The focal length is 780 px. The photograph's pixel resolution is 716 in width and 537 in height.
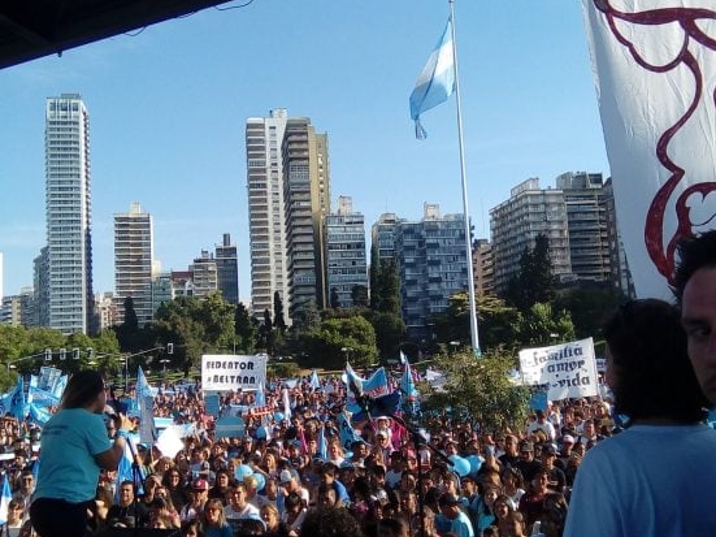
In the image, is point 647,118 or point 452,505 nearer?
point 647,118

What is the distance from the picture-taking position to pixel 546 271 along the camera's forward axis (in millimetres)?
72623

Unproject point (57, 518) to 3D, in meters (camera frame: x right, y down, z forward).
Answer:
(-1.40, 1.17, 3.65)

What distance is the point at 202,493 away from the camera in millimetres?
8241

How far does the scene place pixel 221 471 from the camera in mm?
9892

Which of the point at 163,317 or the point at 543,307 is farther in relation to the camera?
the point at 163,317

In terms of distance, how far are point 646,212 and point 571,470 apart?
6516 mm

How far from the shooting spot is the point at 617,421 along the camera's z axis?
2.97 meters

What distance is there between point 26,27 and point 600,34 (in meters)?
3.86

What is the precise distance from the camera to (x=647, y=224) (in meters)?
3.08

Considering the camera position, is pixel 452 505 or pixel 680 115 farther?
pixel 452 505

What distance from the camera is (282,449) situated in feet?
43.8

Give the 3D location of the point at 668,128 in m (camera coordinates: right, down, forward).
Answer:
(1.25, -0.56, 3.11)

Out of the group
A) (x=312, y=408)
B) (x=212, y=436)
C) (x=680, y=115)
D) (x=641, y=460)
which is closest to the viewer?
(x=641, y=460)

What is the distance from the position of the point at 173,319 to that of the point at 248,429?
58.5m

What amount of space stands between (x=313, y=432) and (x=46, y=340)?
57268mm

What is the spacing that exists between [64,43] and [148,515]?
4.69 meters

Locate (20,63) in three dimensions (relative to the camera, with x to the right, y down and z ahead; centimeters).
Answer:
(-246, -150, 567)

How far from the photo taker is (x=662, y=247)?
3.03 meters

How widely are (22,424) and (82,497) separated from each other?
20348 mm

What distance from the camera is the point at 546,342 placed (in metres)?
56.9

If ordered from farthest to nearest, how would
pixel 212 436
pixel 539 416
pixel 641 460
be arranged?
pixel 212 436 > pixel 539 416 > pixel 641 460

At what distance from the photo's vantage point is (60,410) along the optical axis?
12.6 ft
